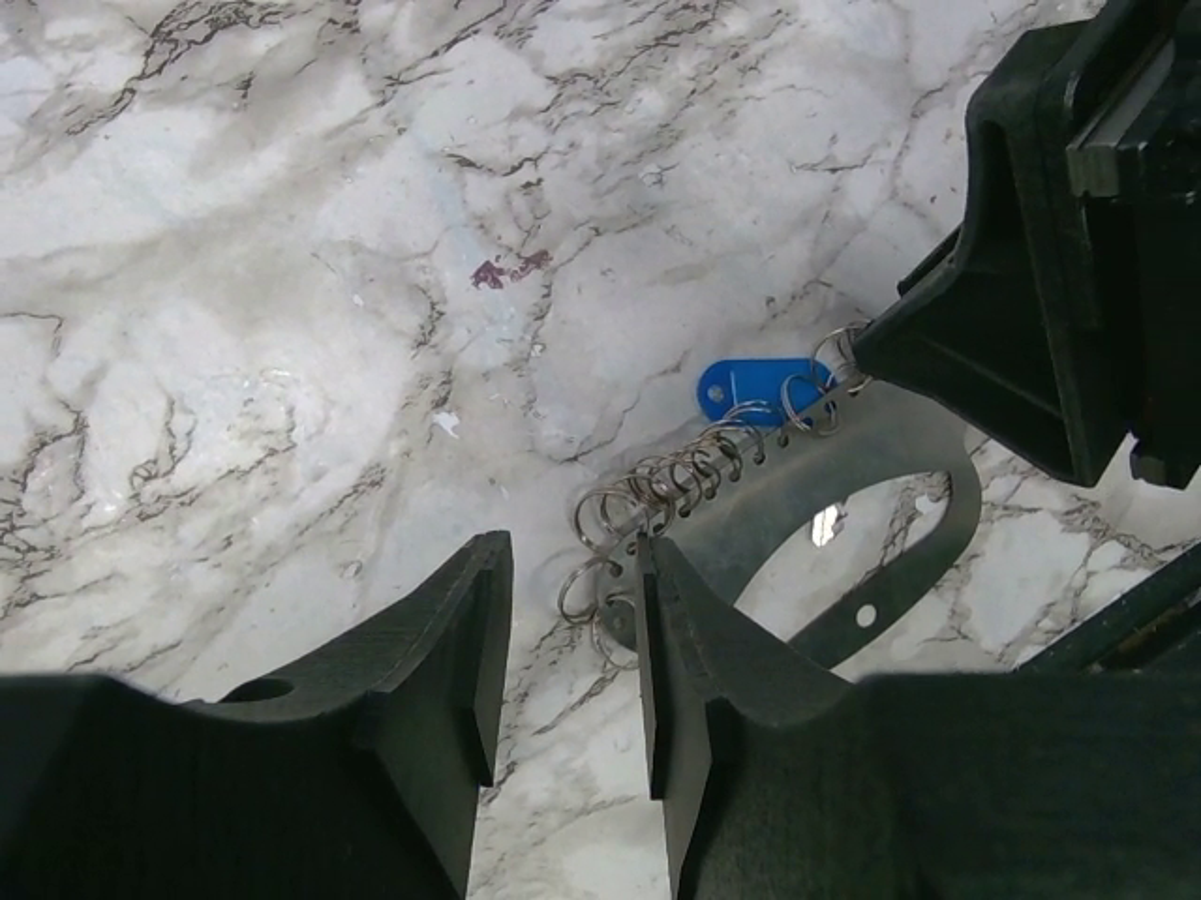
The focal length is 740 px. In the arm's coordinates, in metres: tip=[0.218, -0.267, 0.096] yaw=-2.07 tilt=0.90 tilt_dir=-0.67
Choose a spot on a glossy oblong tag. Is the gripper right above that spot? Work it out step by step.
Glossy oblong tag: at (732, 383)
Spot straight below the gripper: (528, 521)
Gap right in the image: about 0.066 m
Gap up in the image: about 0.044 m
Image right, in the arm's axes = (cos(yaw), sin(yaw)) = (cos(-2.07), sin(-2.07)) = (-0.479, -0.878)
Image up, in the arm's axes = (-sin(yaw), cos(yaw)) = (0.878, -0.479)
Move = gap right * image right + gap up * image up = 0.066 * (-0.479, -0.878) + 0.044 * (0.878, -0.479) = (0.007, -0.079) m
Target = tip + move = (0.218, -0.267) + (0.007, -0.079) = (0.225, -0.346) m
Length of the move = sqrt(0.007^2 + (-0.079)^2) = 0.079 m
Lined up (within 0.02 m)? 0.079 >= 0.02, so no
